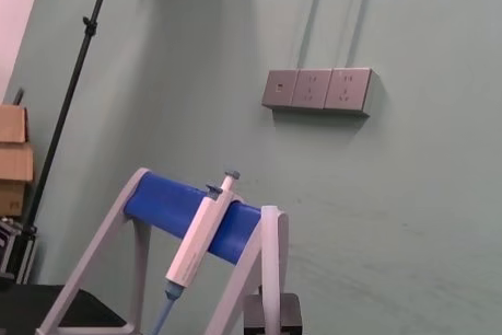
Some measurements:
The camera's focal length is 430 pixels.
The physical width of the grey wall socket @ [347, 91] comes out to 9.3 cm.
